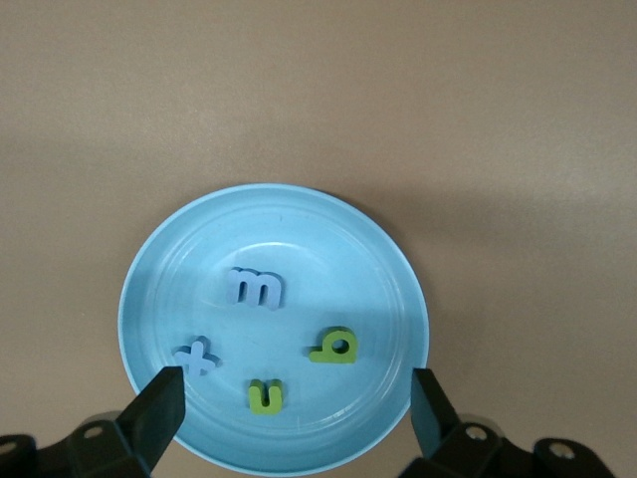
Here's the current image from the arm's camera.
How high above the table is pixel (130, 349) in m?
0.024 m
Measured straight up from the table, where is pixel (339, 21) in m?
0.000 m
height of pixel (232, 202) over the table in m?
0.016 m
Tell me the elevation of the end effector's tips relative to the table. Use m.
0.106 m
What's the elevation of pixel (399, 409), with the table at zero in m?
0.027 m
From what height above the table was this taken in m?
0.256 m
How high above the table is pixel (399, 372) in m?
0.018 m
